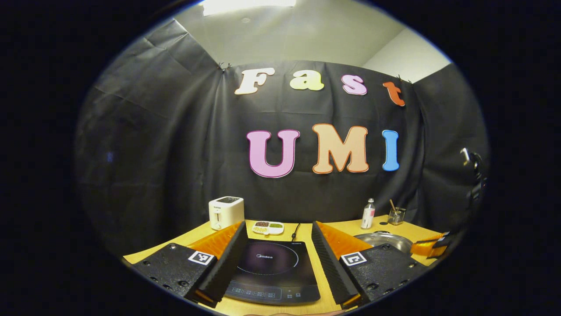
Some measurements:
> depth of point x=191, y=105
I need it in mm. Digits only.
701
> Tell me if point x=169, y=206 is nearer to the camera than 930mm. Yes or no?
Yes
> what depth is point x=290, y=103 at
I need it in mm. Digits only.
786
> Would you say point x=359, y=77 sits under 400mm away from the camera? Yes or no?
No
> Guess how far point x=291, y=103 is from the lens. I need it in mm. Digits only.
785
